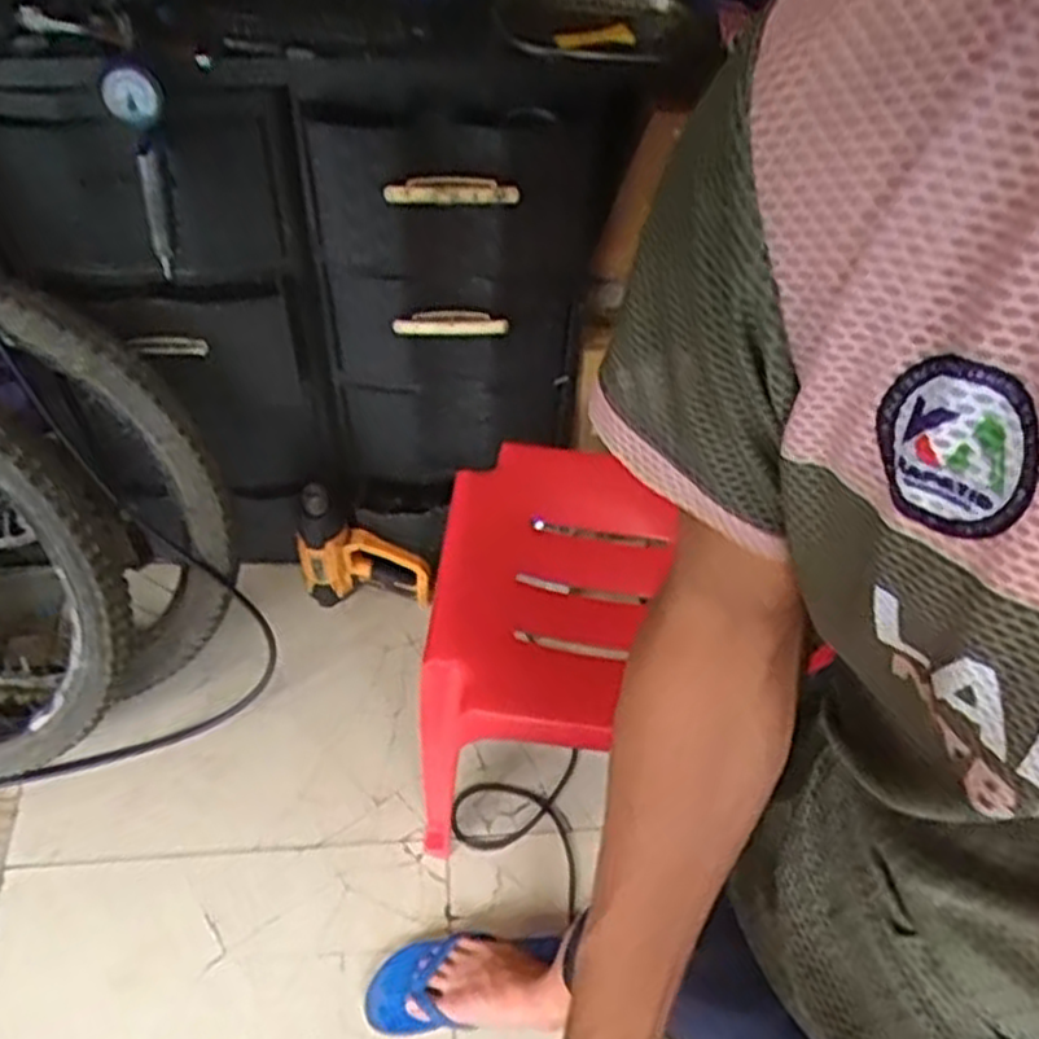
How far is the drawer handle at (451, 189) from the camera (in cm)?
99.3
